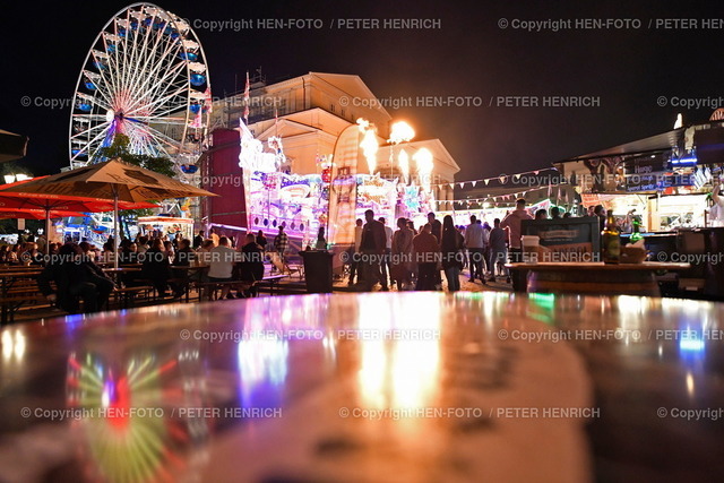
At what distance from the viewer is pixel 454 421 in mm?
430

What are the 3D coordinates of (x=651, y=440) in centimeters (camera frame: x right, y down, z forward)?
(29, 20, 39)

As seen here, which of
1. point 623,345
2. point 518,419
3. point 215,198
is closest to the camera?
point 518,419

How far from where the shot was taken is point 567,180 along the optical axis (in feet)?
56.1

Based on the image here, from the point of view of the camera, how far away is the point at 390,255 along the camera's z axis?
851 cm

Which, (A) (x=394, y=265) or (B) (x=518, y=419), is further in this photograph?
(A) (x=394, y=265)

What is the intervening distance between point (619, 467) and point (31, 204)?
1028cm

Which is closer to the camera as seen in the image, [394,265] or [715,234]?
[715,234]

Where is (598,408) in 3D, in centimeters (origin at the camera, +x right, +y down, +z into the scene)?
(30, 21, 48)

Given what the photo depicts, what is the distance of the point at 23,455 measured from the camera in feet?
1.13

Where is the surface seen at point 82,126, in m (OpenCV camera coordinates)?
(-15.17, -6.25, 20.84)

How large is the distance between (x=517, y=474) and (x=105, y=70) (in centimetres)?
2346

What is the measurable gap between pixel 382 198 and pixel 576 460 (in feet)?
48.7

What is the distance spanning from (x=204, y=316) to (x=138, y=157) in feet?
68.7

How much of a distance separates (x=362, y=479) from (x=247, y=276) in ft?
21.4

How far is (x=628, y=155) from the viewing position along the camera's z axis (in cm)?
986

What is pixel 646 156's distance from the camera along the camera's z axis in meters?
10.4

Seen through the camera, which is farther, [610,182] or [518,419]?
[610,182]

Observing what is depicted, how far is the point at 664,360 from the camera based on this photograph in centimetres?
68

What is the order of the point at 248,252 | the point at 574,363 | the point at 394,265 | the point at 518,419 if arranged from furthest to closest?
1. the point at 394,265
2. the point at 248,252
3. the point at 574,363
4. the point at 518,419

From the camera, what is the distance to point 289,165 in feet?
70.4

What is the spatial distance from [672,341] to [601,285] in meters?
2.12

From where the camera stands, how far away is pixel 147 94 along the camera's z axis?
18.5 m
